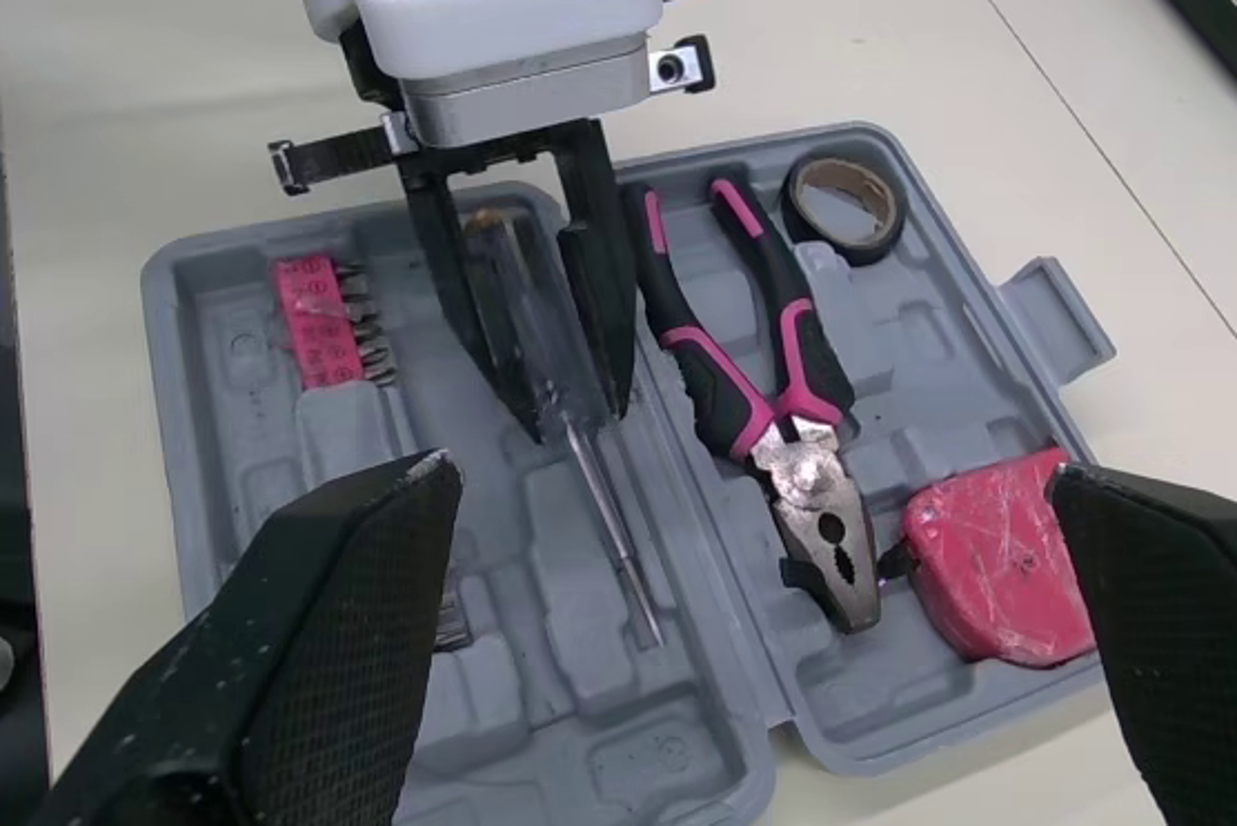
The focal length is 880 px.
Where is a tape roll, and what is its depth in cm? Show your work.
Pixel: (819, 177)
Edge pixels: (787, 185), (899, 233)
Size in the image = sqrt((899 - 787)^2 + (233 - 185)^2) = 122 px
Real size: about 4.2 cm
Distance from the camera = focal length * real size / size in the image = 880 * 4.2 / 122 = 30.3 cm
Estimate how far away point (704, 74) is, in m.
0.20
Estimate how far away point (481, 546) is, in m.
0.23
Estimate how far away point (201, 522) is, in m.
0.21
